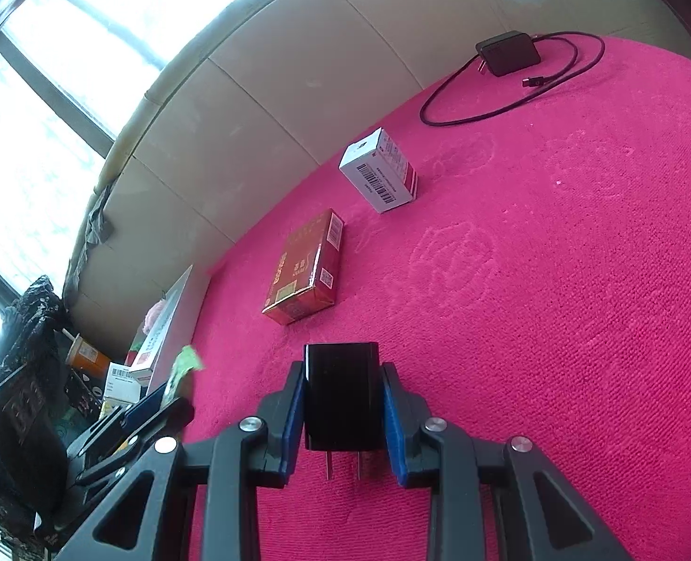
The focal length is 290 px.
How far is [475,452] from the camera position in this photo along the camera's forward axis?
0.065 meters

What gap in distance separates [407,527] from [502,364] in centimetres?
7.3

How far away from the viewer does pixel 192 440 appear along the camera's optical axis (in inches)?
8.09

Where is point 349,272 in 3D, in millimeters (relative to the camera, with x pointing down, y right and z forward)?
(-6, 2, 201)

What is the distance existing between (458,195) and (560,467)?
16.1 cm

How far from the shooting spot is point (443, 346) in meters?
0.120

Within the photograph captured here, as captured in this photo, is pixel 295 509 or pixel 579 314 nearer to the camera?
pixel 579 314

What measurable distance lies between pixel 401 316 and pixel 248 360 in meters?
0.140

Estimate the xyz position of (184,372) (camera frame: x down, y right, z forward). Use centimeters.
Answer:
(5.8, -10.4, 16.0)

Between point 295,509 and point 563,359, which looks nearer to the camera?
point 563,359

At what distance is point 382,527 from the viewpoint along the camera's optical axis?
0.082 m

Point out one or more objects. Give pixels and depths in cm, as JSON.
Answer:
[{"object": "black plug adapter", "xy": [341, 394], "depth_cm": 10.2}]

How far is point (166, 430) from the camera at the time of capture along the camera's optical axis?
0.136 meters

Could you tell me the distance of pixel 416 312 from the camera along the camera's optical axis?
0.464ft

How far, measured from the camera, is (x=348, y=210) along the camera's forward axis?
259 millimetres

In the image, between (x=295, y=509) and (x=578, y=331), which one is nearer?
(x=578, y=331)

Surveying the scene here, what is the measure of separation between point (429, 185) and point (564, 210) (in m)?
0.106

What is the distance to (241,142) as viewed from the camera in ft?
1.230
